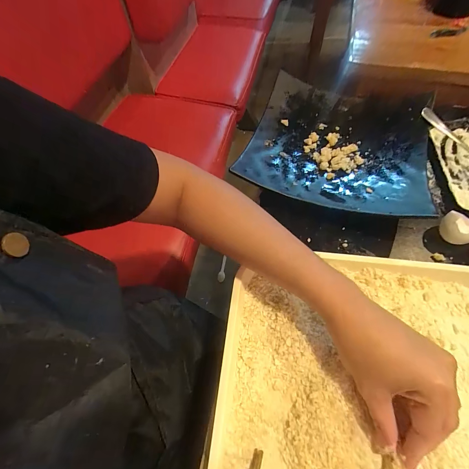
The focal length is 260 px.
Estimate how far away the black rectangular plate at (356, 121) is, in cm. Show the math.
Edge pixels: (228, 170), (433, 203)
Physical size ≈ 31.2 cm
Apparent size = √((433 - 228)² + (203 - 170)²) = 208 px
Distance from the camera = focal length × physical size / apparent size = 260 × 31.2 / 208 = 39.0 cm
